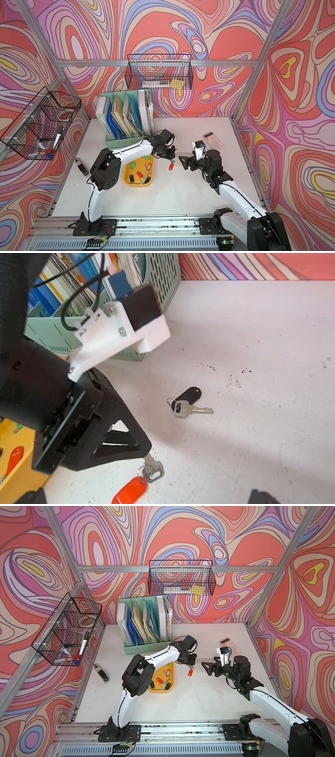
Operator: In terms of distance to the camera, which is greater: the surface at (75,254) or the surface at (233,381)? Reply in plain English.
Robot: My answer is the surface at (75,254).
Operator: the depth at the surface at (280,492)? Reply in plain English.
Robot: Its depth is about 22.2 cm.
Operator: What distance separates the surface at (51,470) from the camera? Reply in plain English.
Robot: Looks like 14.8 cm.
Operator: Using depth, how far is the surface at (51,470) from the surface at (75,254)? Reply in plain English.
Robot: Around 36.1 cm, point to point.
